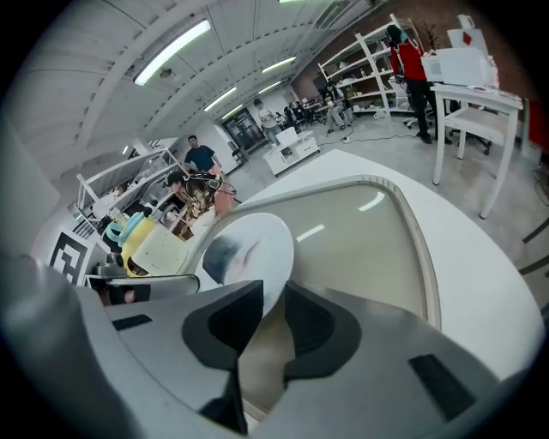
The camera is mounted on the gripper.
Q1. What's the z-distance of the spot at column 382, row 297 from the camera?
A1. 6.6 centimetres

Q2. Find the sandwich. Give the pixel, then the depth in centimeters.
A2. Not visible

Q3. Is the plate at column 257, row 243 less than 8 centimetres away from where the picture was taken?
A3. No

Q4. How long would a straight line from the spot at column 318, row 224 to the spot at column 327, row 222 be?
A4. 1.0 centimetres

